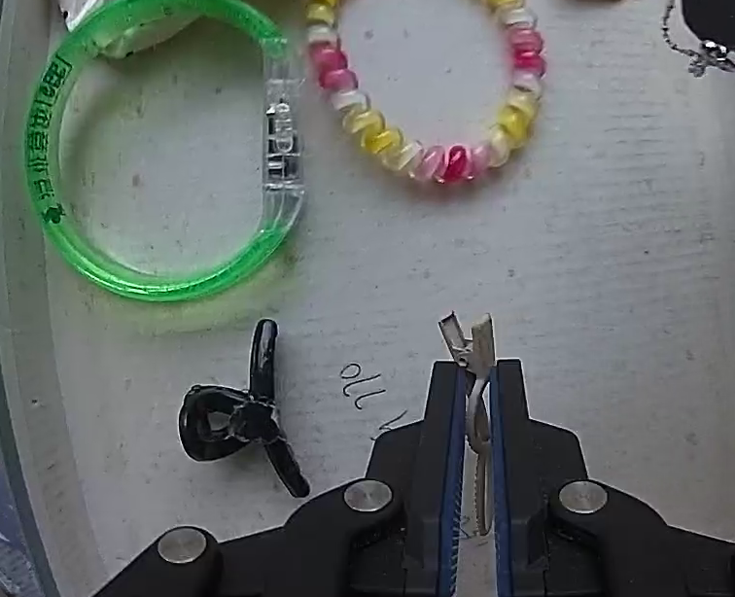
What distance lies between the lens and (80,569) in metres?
0.139

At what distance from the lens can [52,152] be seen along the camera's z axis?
0.137m

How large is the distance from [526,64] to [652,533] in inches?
4.86

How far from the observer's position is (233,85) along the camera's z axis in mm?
150

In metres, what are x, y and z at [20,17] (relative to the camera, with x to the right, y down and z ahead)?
(-0.097, -0.069, 0.129)

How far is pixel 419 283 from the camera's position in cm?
15.3

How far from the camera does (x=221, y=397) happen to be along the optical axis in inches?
5.38

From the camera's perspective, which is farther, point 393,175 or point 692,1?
point 393,175

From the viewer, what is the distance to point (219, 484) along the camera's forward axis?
0.153 metres

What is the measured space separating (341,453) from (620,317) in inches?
3.33

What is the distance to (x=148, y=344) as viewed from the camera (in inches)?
5.97

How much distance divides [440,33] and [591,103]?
0.047m

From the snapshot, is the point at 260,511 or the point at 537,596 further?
the point at 260,511

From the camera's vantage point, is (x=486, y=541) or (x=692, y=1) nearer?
(x=692, y=1)

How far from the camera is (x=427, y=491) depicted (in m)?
0.084

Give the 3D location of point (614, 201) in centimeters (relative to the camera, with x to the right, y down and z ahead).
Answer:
(6.9, -2.6, 15.5)

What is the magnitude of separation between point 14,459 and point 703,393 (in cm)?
18.9
